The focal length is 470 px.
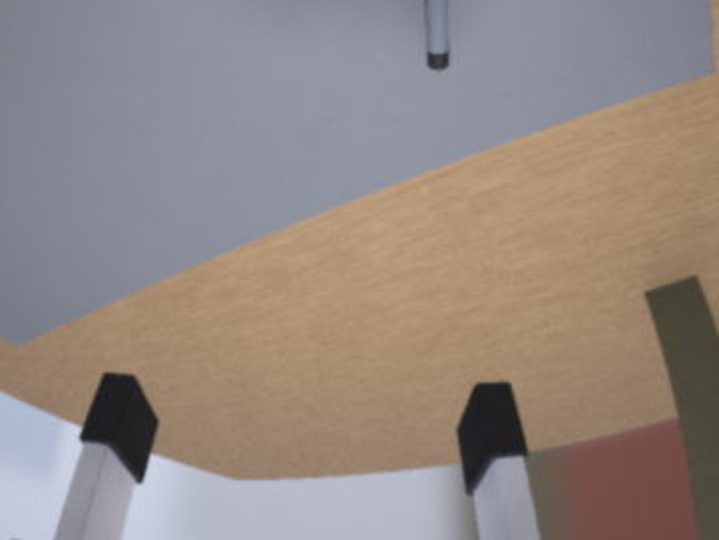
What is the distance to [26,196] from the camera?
1.389ft

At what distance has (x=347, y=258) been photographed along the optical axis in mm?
1595

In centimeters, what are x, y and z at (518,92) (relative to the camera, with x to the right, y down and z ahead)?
(12.7, -13.9, 33.6)

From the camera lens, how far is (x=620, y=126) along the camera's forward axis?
1.093 m

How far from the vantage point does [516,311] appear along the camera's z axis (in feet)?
6.190

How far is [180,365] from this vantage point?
2.417 meters

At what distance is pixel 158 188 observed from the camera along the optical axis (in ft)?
1.391

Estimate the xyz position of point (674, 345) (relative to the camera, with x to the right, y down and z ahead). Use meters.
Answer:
(1.274, 0.301, 1.575)

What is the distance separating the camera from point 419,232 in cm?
147.8

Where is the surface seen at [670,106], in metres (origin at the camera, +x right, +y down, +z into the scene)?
(0.845, -0.439, 1.018)

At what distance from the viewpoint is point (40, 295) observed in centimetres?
59.8

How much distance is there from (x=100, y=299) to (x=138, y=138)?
33.2 cm

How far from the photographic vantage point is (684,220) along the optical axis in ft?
4.534
